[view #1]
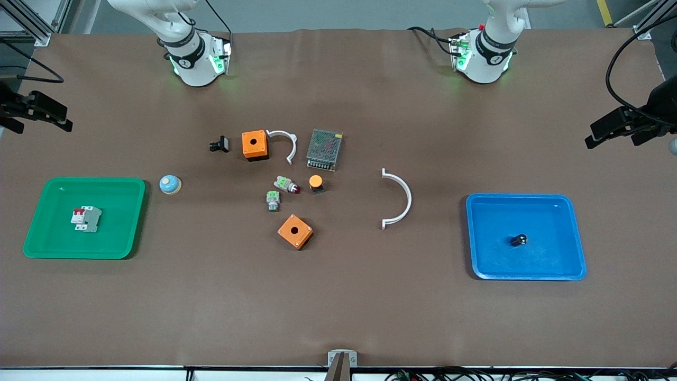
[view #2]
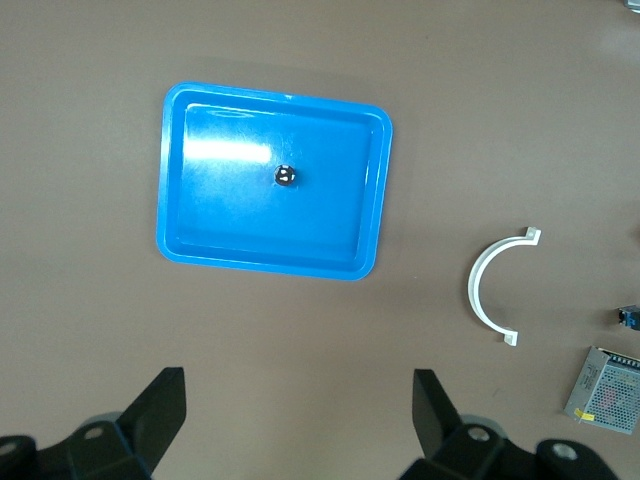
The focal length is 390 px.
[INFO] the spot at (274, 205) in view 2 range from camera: 608 mm
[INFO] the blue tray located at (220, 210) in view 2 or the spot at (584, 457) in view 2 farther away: the blue tray located at (220, 210) in view 2
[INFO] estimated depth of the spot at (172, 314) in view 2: 626 mm
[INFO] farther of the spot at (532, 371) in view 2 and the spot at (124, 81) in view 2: the spot at (532, 371) in view 2
